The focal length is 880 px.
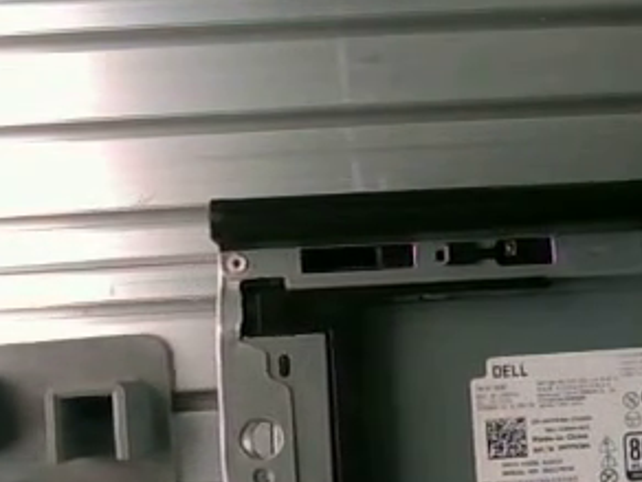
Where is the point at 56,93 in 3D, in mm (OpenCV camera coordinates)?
(-114, -63, 391)

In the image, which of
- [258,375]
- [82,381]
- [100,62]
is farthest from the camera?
[100,62]

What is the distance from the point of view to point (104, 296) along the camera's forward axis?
1.236 ft

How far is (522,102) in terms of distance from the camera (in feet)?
1.27

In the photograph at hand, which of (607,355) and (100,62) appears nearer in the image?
(607,355)

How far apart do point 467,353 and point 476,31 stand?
0.21 metres

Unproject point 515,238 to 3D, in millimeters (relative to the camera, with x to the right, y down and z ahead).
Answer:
(47, 0, 210)

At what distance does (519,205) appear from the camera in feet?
0.68

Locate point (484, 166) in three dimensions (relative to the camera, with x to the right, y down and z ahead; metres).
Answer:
(0.071, -0.032, 0.383)

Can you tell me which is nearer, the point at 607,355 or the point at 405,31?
the point at 607,355

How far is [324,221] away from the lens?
0.686 ft

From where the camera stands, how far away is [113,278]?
14.88 inches

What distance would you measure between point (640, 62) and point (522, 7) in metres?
0.06

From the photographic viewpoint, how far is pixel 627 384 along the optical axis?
0.21 m

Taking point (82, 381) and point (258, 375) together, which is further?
point (82, 381)

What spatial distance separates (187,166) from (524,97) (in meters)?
0.15

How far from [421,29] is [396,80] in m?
0.03

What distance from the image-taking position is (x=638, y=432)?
0.21 meters

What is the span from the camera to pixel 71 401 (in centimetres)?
33.4

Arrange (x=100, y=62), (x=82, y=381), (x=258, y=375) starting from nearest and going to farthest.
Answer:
1. (x=258, y=375)
2. (x=82, y=381)
3. (x=100, y=62)

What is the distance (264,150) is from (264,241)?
0.593ft

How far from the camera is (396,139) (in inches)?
15.17
